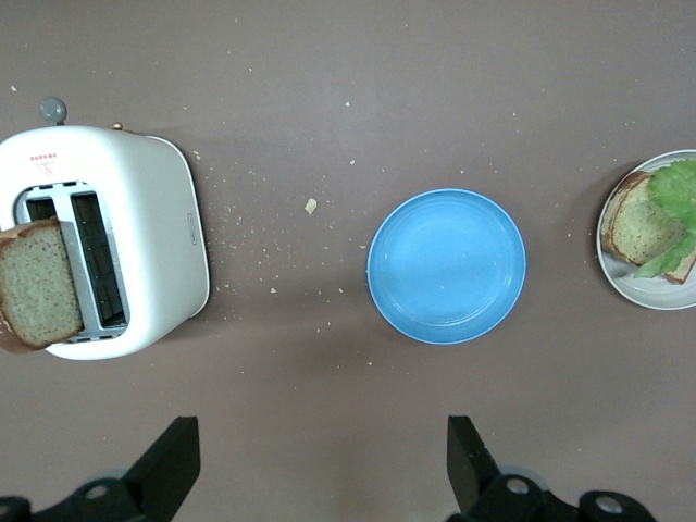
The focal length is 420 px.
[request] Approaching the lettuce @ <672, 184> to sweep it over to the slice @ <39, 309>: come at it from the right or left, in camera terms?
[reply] right
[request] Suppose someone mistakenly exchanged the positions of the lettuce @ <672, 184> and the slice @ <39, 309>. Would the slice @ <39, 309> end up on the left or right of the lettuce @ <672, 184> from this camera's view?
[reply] right
